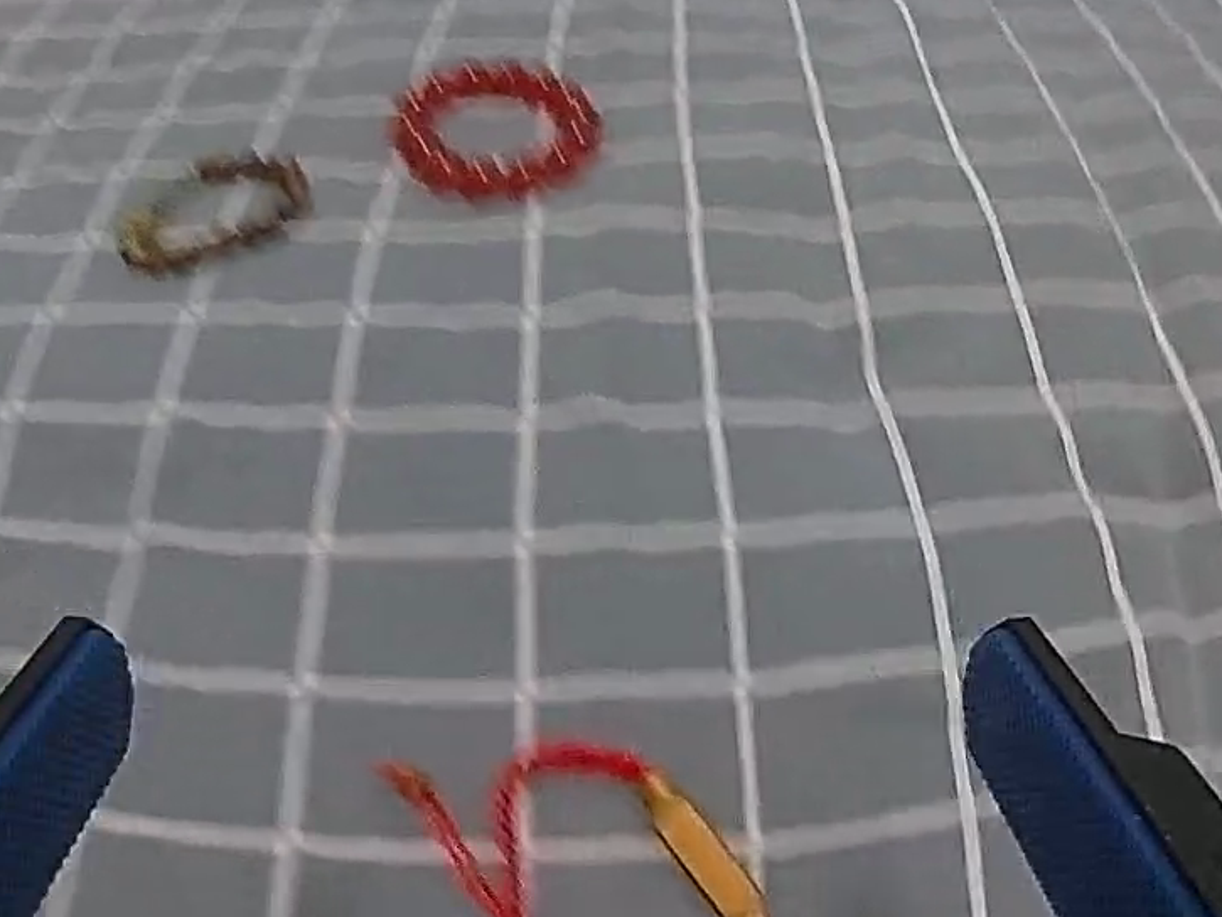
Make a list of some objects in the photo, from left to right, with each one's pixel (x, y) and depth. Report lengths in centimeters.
- brown bead bracelet: [145, 245], 31.2 cm
- red string bracelet: [577, 128], 34.7 cm

